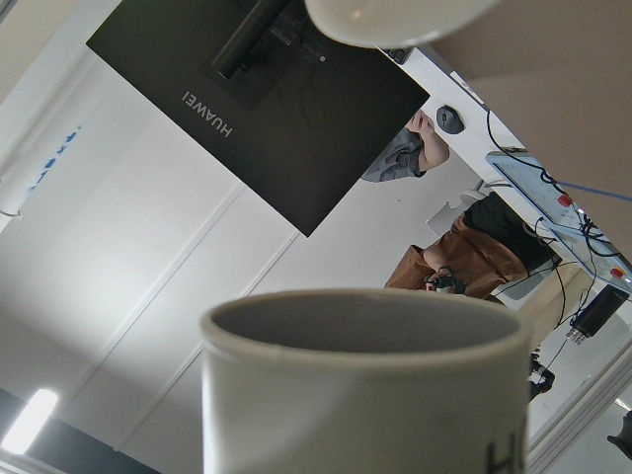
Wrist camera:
Of point <420, 396> and point <593, 405>, which is a longer way from the camera?
Answer: point <593, 405>
Of point <571, 88> and point <250, 455>, which is a longer way from the camera?
Answer: point <571, 88>
Of point <222, 432> and point <141, 60>, which is a longer way from the camera?
Answer: point <141, 60>
If I'm looking through this camera, how far away is point <345, 36>?
Answer: 12.7 cm
What's the distance between point <141, 60> and point <250, 455>?
Answer: 84.0 cm
